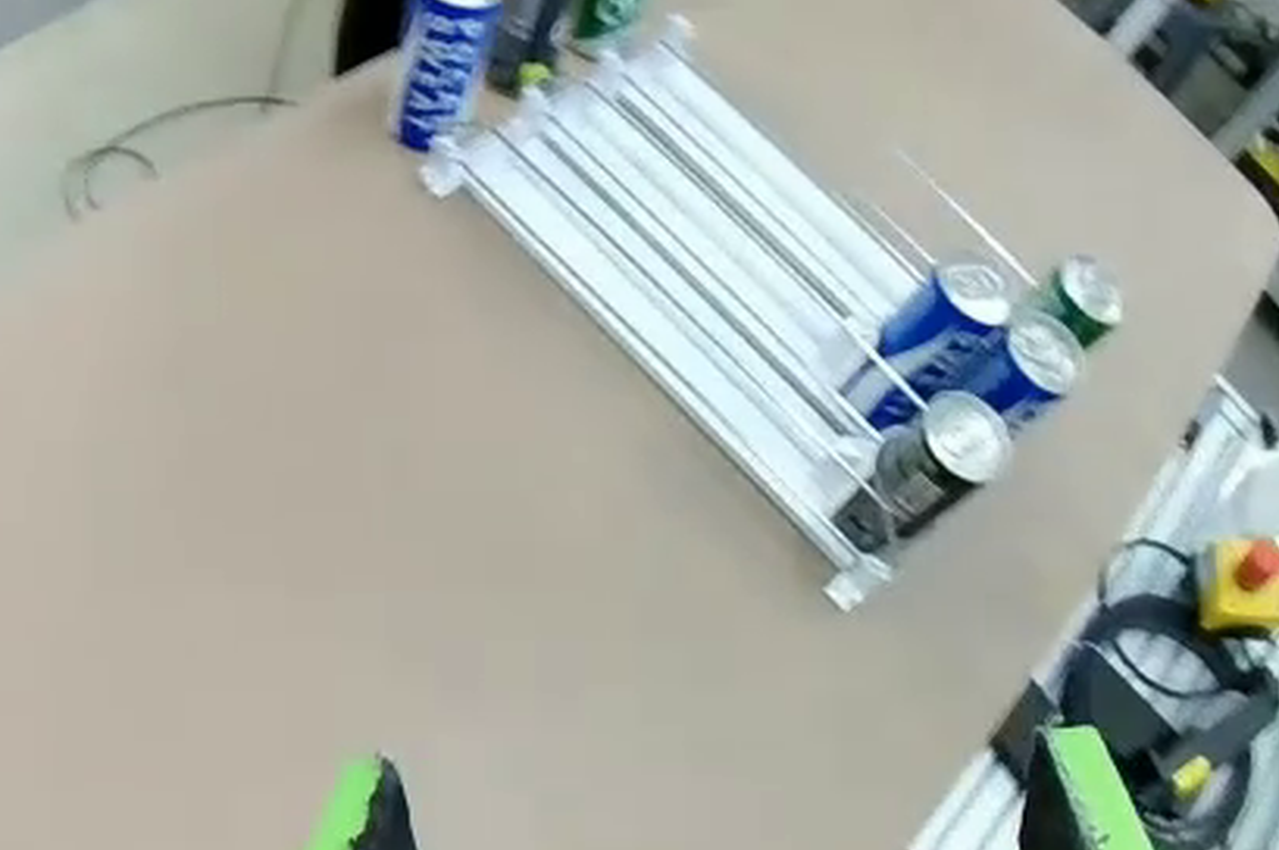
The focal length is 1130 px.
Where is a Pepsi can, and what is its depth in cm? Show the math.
Pixel: (942, 329)
Opposite edges: (895, 313), (963, 373)
Size in pixels = √((963 − 895)² + (373 − 313)²) = 91 px
Real size ≈ 5.2 cm
Distance from the camera = focal length × real size / size in pixels = 1130 × 5.2 / 91 = 64.6 cm
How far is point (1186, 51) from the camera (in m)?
2.307
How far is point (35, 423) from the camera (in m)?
0.558
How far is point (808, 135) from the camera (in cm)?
82.7
